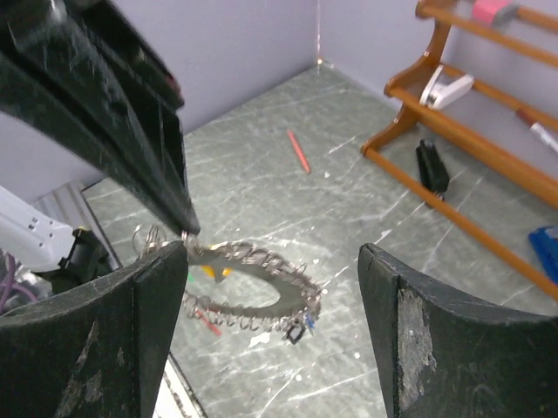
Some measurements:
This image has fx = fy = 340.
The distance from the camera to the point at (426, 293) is 8.4 cm.
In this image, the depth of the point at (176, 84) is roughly 21.2 cm.
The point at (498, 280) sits 57.4 cm from the camera.
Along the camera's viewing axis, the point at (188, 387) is 51.1 cm out.
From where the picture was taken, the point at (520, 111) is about 57.8 cm away.
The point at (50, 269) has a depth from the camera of 46.5 cm.
